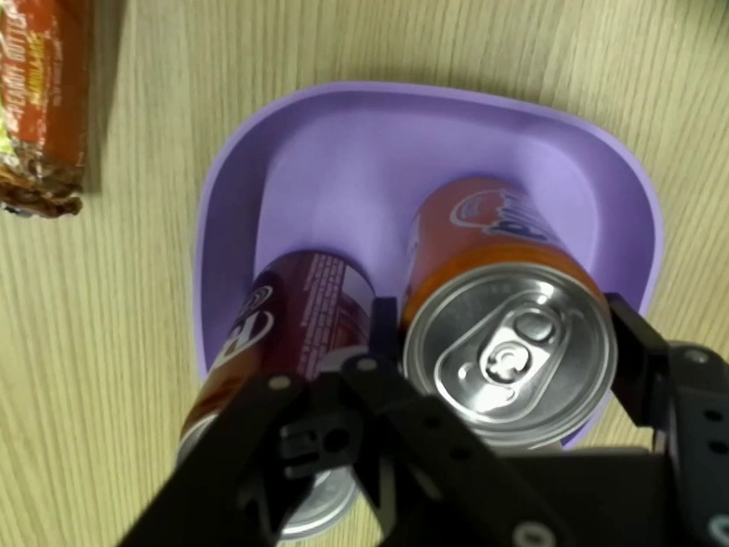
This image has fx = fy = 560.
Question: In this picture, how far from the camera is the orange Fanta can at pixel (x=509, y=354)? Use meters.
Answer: Approx. 0.139 meters.

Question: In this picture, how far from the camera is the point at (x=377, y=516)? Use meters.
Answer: Approx. 0.112 meters.

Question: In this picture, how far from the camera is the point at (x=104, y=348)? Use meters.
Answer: Approx. 0.282 meters.

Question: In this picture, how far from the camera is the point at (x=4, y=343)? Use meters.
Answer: Approx. 0.281 meters.

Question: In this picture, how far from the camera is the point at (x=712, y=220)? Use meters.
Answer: Approx. 0.241 meters.

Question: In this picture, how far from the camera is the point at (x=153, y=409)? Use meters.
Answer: Approx. 0.298 meters.

